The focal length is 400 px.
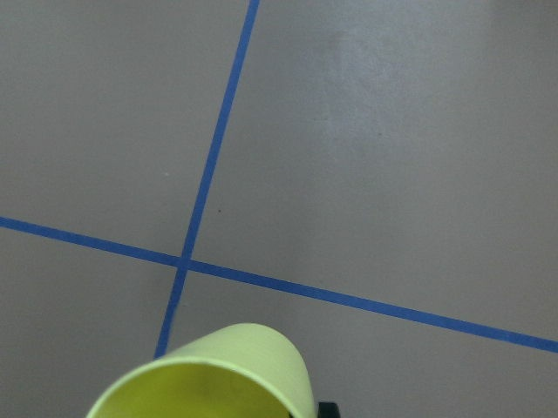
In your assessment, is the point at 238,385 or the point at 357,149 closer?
the point at 238,385

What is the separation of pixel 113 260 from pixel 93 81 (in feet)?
0.615

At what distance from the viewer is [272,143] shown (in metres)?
0.402

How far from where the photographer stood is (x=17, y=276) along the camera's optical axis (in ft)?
1.296

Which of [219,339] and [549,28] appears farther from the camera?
[549,28]

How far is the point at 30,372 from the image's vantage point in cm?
38.3

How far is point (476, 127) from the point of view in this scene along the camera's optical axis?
39.7cm

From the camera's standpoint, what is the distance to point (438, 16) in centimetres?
41.2

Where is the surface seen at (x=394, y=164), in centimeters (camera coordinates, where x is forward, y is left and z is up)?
(39.5, -11.3, 4.3)

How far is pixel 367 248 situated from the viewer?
38.6cm

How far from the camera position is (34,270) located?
0.395 meters

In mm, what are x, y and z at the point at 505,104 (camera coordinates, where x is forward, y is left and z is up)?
(398, -224, 102)

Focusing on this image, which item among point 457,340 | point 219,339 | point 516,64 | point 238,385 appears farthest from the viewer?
point 516,64

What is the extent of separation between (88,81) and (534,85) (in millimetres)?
453

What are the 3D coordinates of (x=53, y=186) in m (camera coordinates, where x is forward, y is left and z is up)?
(0.405, 0.227, 0.021)

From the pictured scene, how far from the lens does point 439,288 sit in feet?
1.245

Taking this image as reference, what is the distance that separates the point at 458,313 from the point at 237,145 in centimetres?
26.6

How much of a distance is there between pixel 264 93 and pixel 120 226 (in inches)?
7.72

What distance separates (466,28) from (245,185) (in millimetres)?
277

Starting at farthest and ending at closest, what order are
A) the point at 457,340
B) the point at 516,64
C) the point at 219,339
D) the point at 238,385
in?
the point at 516,64 > the point at 457,340 > the point at 238,385 > the point at 219,339

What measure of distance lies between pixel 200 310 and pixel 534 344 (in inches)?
12.33

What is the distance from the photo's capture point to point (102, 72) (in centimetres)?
41.8
